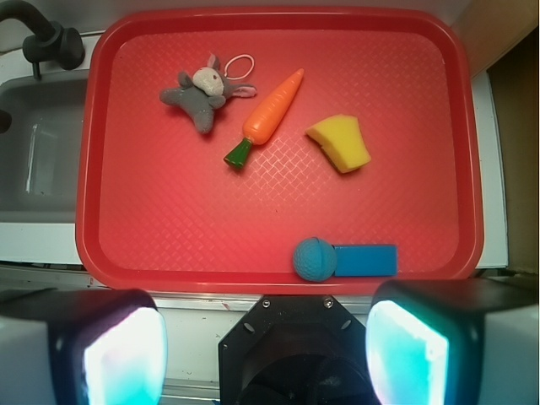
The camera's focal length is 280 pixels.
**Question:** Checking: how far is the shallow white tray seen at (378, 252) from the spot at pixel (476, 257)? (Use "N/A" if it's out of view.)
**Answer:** N/A

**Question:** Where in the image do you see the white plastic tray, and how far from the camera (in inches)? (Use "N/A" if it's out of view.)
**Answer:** N/A

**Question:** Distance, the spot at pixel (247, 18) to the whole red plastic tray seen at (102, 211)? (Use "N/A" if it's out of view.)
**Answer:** approximately 9.4 inches

